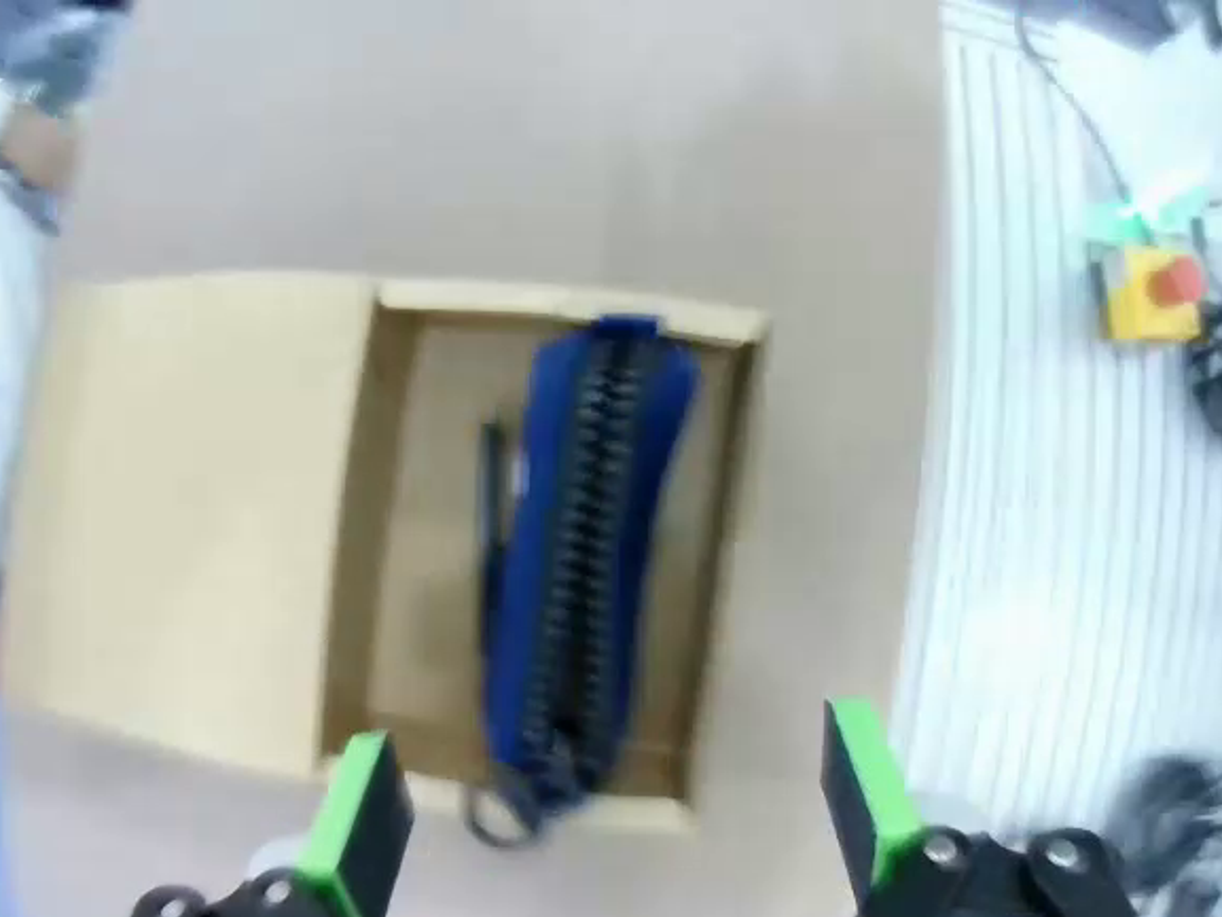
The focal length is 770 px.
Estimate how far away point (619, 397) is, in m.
0.31
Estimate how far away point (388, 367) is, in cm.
37.6
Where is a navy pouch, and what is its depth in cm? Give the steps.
Location: (587, 551)
Opposite edges: (510, 806), (608, 318)
Size in the image = √((608 − 510)² + (806 − 318)²) = 498 px
Real size ≈ 21.9 cm
Distance from the camera = focal length × real size / size in the image = 770 × 21.9 / 498 = 33.9 cm
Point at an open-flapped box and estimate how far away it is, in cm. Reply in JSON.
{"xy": [195, 528], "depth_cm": 33.7}
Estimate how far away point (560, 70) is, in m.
0.42
